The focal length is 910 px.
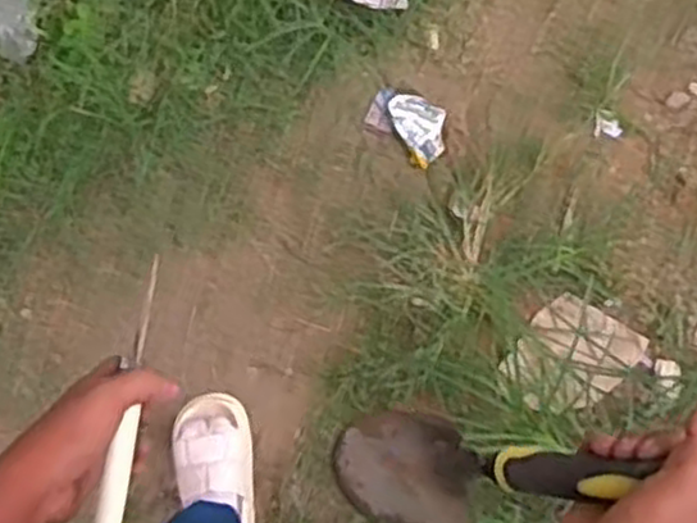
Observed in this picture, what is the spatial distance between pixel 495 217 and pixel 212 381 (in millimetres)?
494

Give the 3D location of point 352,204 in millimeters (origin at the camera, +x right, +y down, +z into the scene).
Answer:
(6, -87, 1392)

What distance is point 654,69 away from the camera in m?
1.519

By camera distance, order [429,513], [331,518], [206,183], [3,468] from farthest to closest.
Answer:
1. [206,183]
2. [331,518]
3. [429,513]
4. [3,468]

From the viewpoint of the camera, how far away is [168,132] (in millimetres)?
1413

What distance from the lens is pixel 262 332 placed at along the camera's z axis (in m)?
1.349

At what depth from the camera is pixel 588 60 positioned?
4.994 feet

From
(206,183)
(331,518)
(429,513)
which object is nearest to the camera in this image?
(429,513)

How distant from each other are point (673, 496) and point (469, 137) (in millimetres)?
1065

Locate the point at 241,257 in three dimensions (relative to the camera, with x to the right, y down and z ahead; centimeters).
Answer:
(-16.3, -0.7, 137.5)

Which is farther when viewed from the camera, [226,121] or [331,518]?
[226,121]

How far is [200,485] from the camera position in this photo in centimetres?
118.1

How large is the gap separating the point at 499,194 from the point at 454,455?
857mm

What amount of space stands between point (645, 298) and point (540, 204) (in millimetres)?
206

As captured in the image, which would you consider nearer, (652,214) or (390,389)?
(390,389)

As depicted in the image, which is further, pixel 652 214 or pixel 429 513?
pixel 652 214

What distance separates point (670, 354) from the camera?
131.5 centimetres

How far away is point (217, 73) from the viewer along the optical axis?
144.4cm

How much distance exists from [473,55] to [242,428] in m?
0.735

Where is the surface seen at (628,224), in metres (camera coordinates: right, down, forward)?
(0.423, -0.055, 1.406)

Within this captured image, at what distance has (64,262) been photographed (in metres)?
1.342

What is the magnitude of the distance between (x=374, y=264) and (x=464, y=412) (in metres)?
0.253

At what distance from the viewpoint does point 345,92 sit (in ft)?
4.788
